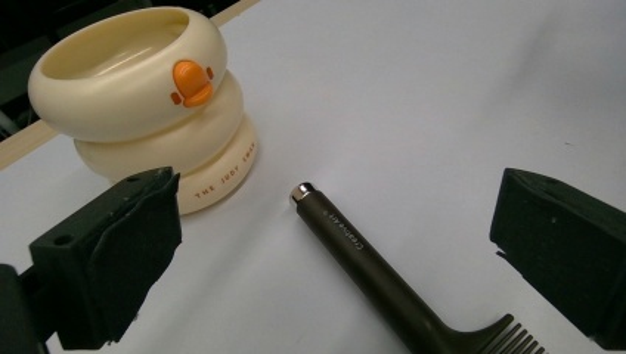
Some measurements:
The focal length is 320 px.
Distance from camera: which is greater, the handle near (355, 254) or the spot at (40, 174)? spot at (40, 174)
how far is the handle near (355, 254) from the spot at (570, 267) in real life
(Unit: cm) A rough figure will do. 10
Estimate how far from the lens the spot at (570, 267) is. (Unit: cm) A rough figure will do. 7
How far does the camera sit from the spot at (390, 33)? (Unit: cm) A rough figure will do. 34
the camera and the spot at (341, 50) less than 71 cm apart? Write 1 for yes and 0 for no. 1
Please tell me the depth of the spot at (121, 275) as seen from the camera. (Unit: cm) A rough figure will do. 7
